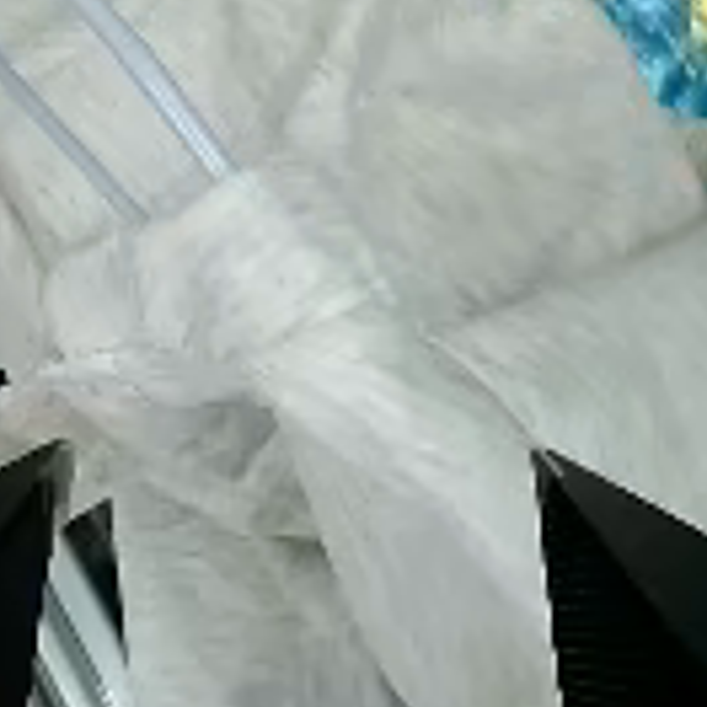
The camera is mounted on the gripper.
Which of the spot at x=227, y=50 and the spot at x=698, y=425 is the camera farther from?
spot at x=227, y=50
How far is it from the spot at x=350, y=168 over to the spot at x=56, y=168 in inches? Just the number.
4.5
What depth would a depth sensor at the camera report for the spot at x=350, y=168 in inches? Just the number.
18.5
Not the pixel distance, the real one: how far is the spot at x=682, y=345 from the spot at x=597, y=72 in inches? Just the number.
4.8
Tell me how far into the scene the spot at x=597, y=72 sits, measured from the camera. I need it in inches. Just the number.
19.0
